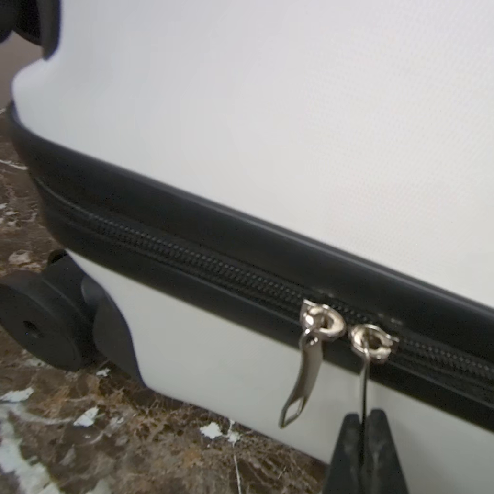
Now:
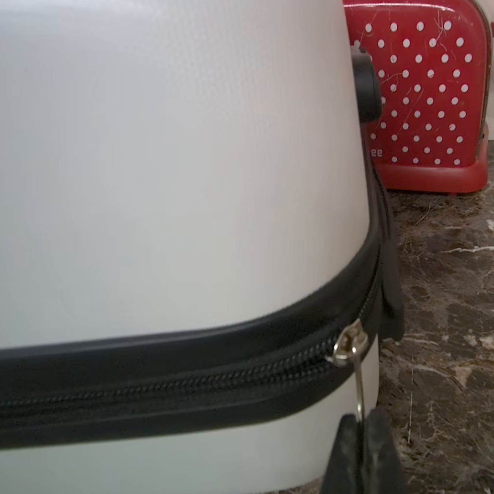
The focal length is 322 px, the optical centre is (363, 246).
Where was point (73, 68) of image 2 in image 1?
out of view
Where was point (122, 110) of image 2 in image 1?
out of view
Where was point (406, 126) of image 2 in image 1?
out of view
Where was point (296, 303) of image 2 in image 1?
out of view
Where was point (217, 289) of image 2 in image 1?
out of view
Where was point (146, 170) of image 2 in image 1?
out of view
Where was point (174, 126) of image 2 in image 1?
out of view
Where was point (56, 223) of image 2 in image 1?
out of view
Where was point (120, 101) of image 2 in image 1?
out of view
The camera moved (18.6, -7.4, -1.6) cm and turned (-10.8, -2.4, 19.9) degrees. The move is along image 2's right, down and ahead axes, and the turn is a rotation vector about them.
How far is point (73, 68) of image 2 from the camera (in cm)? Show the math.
In image 1: out of view, so can't triangulate
Estimated depth ~ 6.6 cm
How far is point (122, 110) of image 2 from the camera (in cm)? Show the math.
In image 1: out of view, so can't triangulate
Estimated depth ~ 6.9 cm
